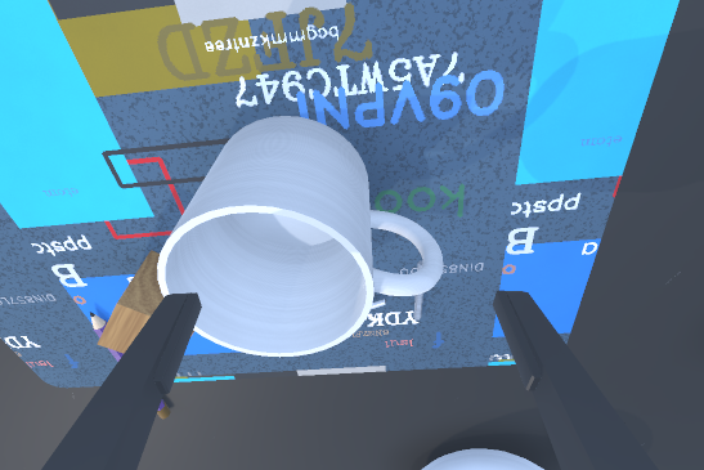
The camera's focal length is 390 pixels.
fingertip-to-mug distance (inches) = 4.8
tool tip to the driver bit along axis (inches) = 4.1
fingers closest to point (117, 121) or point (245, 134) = point (245, 134)
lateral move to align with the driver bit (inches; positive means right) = 2.0
